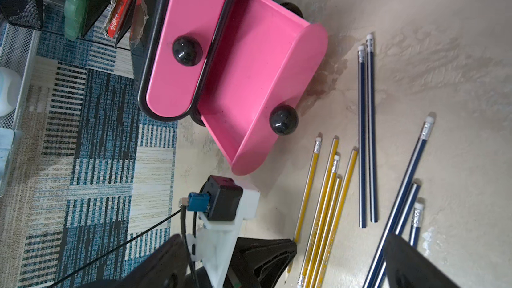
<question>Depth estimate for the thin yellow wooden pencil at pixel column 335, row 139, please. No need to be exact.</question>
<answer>10 in.</answer>
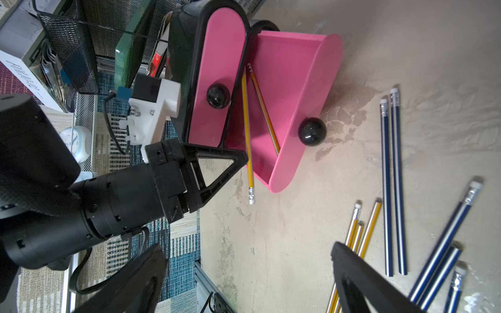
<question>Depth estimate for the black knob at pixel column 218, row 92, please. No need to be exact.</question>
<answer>9 in.</answer>
